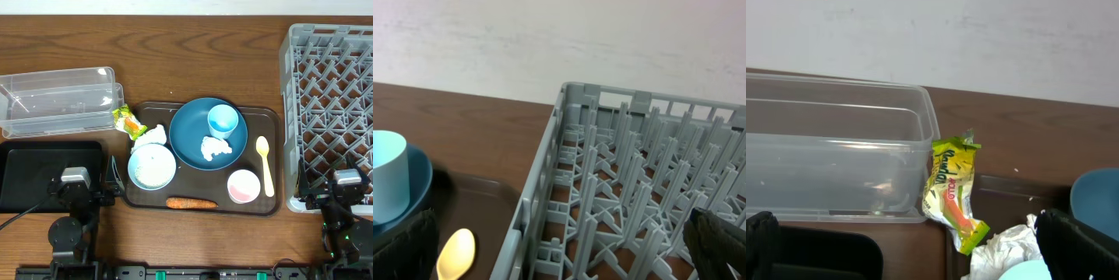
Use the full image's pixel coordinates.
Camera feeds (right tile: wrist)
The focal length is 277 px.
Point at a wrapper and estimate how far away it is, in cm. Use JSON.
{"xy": [952, 190], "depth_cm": 26.6}
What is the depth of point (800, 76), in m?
0.612
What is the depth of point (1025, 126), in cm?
50.4
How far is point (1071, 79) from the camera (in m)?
0.588
